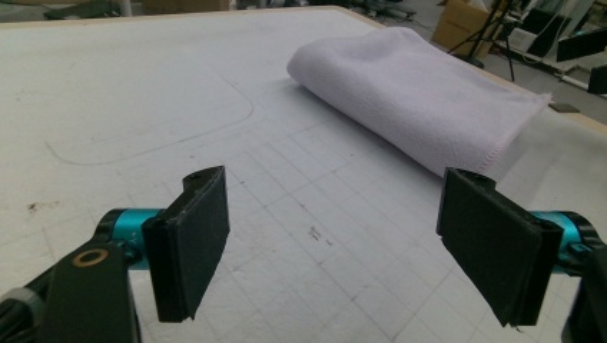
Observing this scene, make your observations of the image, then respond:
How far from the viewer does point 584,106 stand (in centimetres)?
224.7

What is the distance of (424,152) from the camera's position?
0.220 metres

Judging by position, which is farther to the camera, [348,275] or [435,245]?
[435,245]

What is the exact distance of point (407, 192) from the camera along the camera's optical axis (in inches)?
8.46

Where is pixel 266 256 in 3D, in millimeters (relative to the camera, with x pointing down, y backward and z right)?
(44, -157, -18)

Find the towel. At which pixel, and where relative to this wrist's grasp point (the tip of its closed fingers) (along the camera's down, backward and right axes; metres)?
(423, 92), offset (-0.072, -0.143, 0.089)

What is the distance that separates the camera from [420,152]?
22.3cm

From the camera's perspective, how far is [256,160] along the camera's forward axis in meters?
0.211

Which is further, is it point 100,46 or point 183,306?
point 100,46

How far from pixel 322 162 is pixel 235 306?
118mm

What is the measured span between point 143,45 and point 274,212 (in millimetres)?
251

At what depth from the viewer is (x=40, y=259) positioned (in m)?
0.136

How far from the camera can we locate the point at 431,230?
19.1 cm

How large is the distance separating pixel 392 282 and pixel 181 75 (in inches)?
9.72

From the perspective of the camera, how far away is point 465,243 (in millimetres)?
85

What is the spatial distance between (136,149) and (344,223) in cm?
14.0

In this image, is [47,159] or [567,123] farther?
[567,123]

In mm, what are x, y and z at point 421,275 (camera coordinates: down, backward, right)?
(56, -165, 64)
